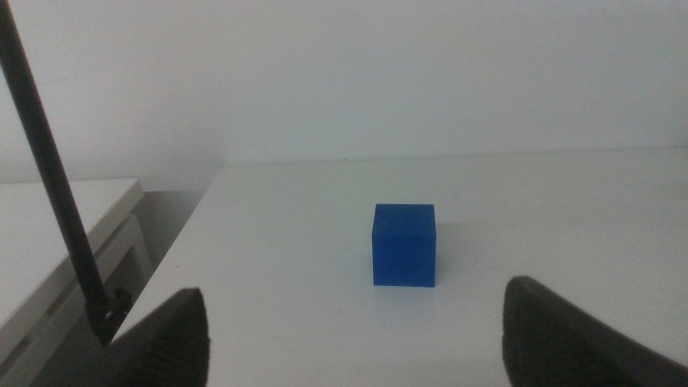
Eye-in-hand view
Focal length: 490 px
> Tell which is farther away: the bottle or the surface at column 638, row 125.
bottle not found
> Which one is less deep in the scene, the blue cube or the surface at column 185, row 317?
the surface at column 185, row 317
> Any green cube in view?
no
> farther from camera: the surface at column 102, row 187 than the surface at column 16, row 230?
yes
